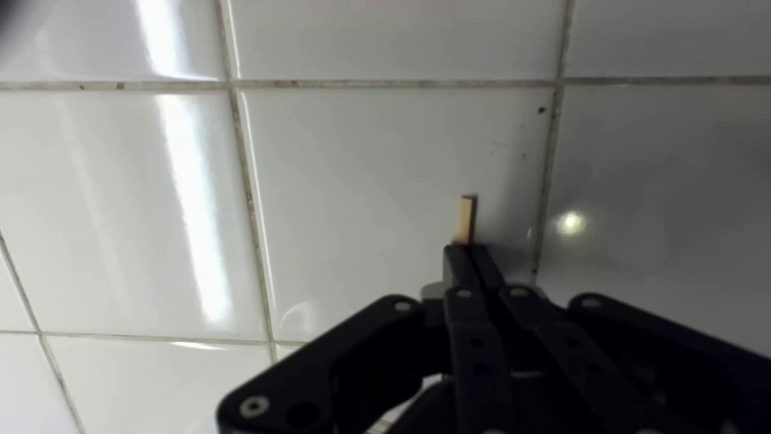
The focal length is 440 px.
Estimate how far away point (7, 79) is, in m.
0.159
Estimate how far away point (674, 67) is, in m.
0.140
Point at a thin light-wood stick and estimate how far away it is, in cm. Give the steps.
Pixel: (465, 219)
Opposite edges: (462, 244), (470, 194)
Size in pixels = √((470 - 462)² + (244 - 194)²) = 51 px
Actual size ≈ 2.0 cm
Depth = focal length × actual size / size in pixels = 440 × 2.0 / 51 = 17.3 cm
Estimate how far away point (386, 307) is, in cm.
12.0
